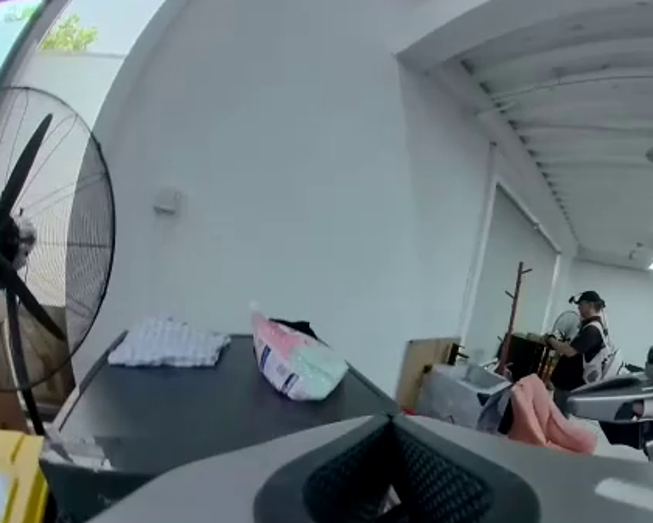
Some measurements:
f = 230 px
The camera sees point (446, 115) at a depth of 136 cm.
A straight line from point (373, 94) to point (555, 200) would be 310 cm long.
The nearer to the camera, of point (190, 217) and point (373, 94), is point (190, 217).
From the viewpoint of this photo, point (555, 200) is 228 cm away.
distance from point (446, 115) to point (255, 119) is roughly 122 cm
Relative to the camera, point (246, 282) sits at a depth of 97 cm.
